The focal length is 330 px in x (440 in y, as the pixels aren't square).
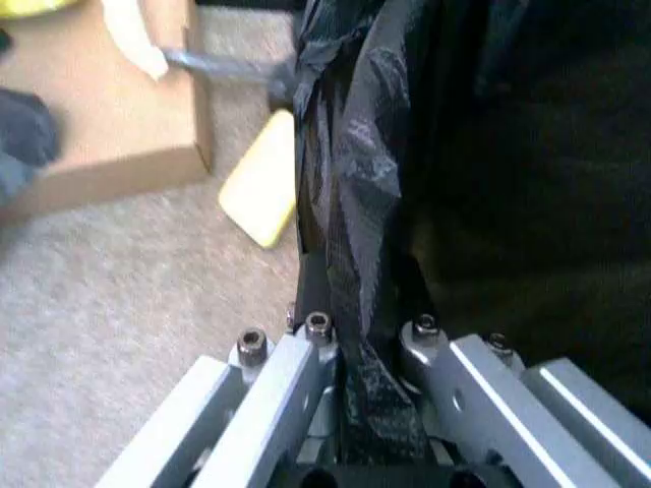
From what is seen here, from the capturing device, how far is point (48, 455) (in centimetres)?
30.7

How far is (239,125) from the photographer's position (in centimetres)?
40.8

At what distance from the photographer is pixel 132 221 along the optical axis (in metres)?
0.37

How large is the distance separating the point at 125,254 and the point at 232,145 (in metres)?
0.15

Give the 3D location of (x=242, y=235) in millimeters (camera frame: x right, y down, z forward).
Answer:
(-90, -9, 372)

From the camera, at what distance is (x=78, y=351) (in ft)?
1.09

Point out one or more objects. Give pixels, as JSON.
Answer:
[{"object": "garbage bag", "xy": [355, 203]}]

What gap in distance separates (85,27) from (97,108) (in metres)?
0.08

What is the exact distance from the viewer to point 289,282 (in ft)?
1.18

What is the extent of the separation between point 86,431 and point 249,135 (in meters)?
0.29

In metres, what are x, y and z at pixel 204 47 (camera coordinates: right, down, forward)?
(-0.156, -0.197, 0.435)

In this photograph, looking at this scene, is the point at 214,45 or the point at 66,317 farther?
the point at 214,45

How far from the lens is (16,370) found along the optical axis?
1.067 feet

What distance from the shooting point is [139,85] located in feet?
1.15

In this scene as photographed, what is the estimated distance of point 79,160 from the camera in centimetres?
32.7

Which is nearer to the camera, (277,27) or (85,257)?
(85,257)

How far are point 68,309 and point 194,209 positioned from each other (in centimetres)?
14.8
